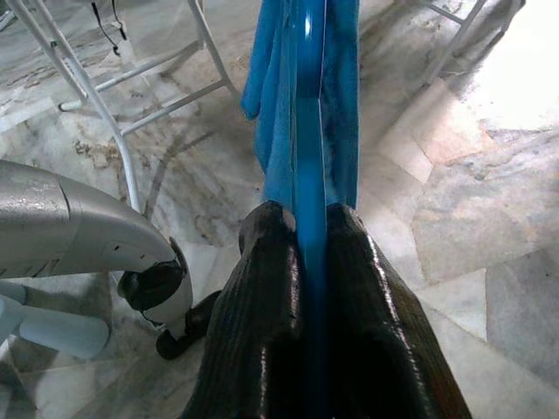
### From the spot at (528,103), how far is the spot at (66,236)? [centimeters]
122.6

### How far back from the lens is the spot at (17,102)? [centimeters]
121.4

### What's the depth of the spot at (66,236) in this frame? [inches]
12.2

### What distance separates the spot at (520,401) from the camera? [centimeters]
67.0

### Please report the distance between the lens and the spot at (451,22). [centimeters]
125.0

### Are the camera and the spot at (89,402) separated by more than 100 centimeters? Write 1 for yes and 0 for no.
0

